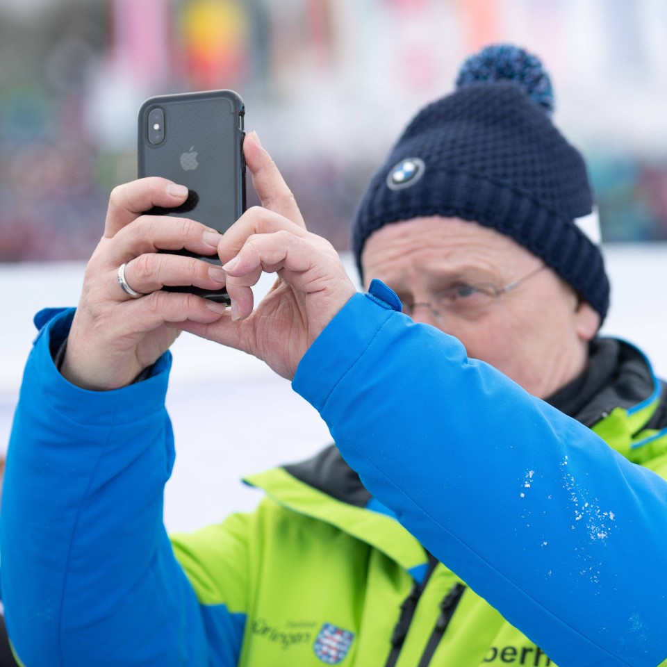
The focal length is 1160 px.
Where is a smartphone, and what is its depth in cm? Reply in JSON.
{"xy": [197, 159], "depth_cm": 79.0}
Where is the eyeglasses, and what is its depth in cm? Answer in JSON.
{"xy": [466, 297], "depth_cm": 104.5}
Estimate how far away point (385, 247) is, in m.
1.07
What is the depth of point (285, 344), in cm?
77.9
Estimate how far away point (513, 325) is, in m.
1.04
